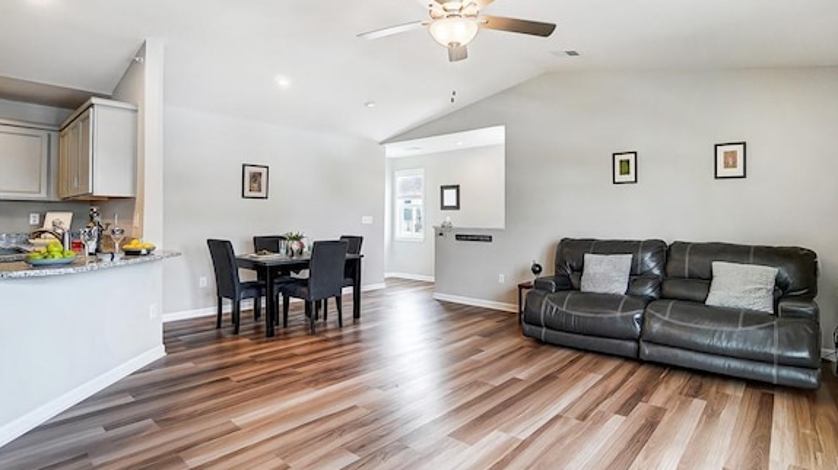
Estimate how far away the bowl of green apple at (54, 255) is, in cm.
281.1
